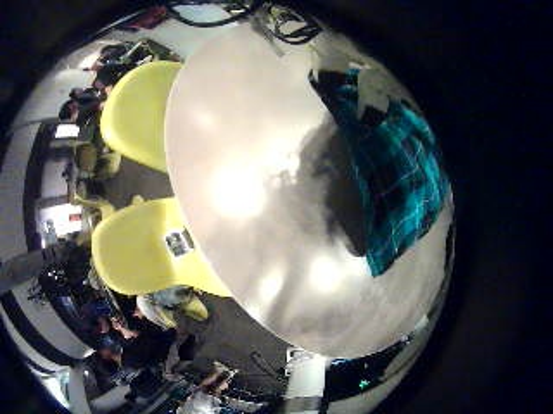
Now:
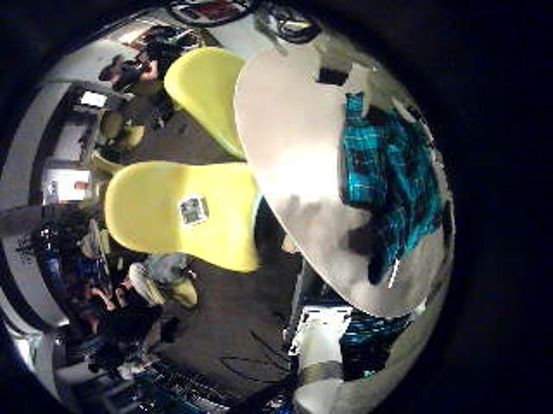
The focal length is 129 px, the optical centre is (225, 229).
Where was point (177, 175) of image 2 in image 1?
[155, 213]
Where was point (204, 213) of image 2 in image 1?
[189, 245]
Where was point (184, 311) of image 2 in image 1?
[198, 325]
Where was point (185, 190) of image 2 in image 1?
[166, 226]
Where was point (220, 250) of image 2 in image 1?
[212, 280]
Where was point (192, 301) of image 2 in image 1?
[203, 315]
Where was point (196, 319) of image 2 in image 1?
[210, 333]
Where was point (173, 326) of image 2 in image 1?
[190, 344]
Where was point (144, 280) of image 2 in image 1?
[153, 308]
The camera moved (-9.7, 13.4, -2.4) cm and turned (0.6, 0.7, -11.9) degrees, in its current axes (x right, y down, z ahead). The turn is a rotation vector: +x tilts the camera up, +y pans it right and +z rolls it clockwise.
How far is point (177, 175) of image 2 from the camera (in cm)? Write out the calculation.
Match in image 1: (155, 213)
Lens distortion: too large to triangulate
Depth ≈ 62.3 cm
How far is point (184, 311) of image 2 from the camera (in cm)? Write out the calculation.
Match in image 1: (198, 325)
Lens distortion: too large to triangulate
Depth ≈ 141.9 cm
